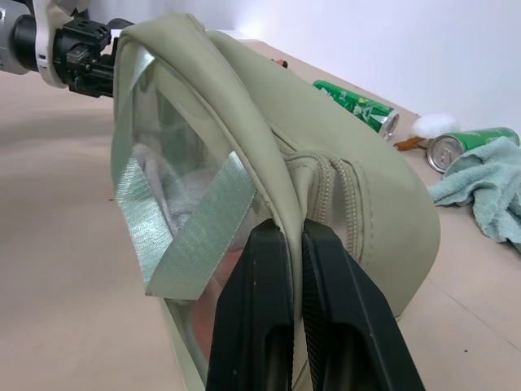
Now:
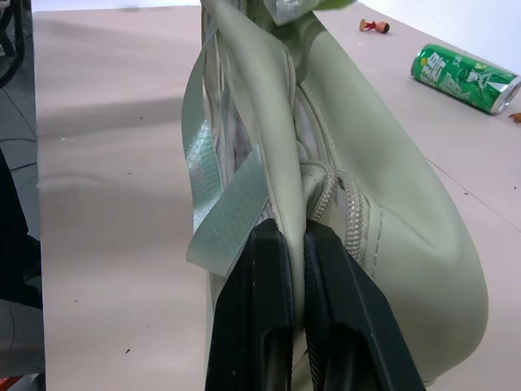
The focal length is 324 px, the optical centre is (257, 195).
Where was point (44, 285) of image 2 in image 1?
out of view
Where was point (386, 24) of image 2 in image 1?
[284, 62]
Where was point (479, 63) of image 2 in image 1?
[362, 97]
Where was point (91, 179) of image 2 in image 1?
out of view
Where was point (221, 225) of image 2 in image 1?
moved
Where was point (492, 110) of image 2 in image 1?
hidden
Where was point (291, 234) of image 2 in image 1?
moved
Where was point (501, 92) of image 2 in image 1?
[383, 123]
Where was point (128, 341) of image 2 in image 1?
out of view
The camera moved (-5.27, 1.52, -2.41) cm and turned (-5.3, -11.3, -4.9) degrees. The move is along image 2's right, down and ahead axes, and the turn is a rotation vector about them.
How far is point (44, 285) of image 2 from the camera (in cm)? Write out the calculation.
Same point in image 1: out of view, so can't triangulate
Estimated depth: about 21.1 cm
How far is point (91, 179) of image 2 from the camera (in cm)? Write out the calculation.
Same point in image 1: out of view, so can't triangulate
Estimated depth: about 28.5 cm
